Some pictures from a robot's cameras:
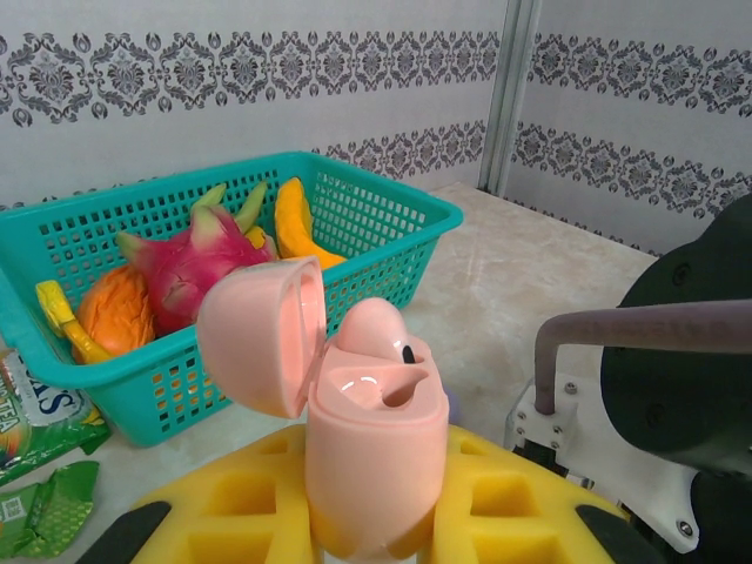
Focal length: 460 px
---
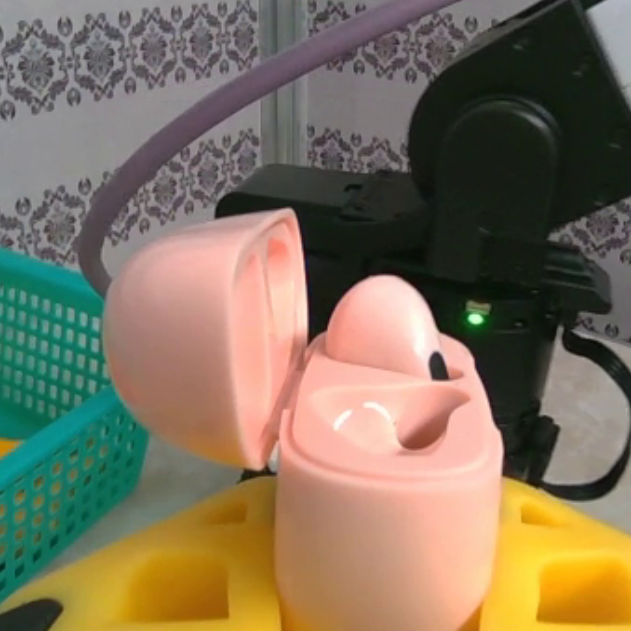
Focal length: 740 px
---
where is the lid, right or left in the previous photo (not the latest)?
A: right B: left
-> B
